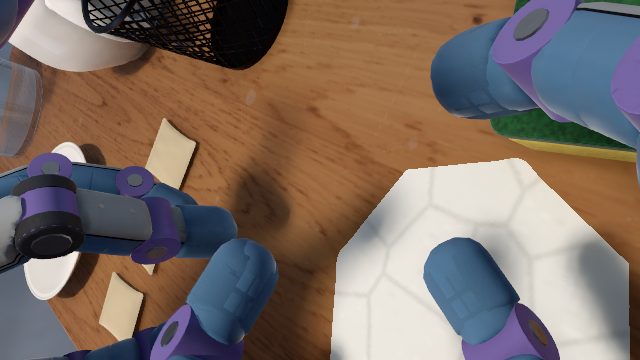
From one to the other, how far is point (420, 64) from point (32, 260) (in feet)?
1.538

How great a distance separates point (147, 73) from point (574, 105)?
475mm

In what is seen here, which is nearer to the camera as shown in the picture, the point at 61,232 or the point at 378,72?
the point at 61,232

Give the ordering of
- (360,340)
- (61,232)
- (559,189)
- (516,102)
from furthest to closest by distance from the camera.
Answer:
(360,340) > (559,189) > (61,232) > (516,102)

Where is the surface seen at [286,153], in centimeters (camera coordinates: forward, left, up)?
(37.8, 2.1, 1.6)

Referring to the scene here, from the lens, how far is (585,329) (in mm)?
231

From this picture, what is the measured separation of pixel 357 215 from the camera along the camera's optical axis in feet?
1.071

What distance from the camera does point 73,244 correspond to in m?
0.210

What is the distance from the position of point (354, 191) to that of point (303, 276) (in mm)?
59

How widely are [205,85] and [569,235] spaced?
30.1cm

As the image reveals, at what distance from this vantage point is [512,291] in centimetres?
17.7

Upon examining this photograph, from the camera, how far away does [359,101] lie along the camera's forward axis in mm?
340

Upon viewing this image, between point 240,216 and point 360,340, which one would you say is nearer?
point 360,340

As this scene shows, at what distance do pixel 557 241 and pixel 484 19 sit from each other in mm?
112

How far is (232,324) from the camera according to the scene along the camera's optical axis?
6.94 inches

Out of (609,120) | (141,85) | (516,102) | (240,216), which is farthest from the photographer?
(141,85)

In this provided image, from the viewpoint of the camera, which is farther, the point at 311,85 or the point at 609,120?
the point at 311,85

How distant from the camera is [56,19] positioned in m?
0.465

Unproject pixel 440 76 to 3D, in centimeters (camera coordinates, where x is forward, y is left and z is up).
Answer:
(14.4, -2.8, 2.4)

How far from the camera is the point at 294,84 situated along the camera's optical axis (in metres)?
0.384

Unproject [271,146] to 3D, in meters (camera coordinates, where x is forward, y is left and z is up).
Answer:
(0.390, 0.031, 0.021)

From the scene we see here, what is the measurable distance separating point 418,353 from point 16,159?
2.076ft

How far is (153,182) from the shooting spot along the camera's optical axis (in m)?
0.321
